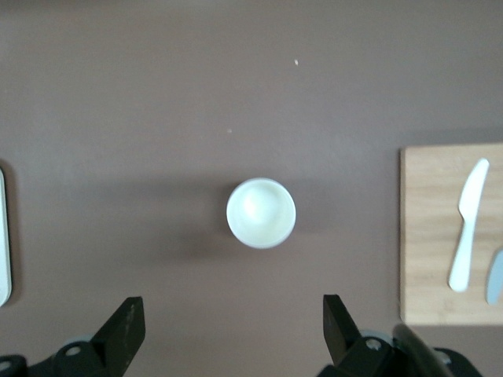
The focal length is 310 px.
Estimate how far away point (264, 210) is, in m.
0.372
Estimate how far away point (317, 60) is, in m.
0.399
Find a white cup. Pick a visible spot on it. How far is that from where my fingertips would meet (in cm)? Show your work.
Where the fingertips would meet: at (233, 300), depth ≈ 16.4 cm
White cup: at (269, 224), depth ≈ 36.8 cm
Ahead = object depth − fingertip depth = 36.8 − 16.4 = 20.4 cm
Right of the fingertips ≈ 3.1 cm
Down from the fingertips ≈ -1.8 cm
Distance = √(ahead² + right² + down²) = √(20.4² + 3.1² + (-1.8)²) = 20.7 cm
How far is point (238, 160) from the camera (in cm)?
41.2
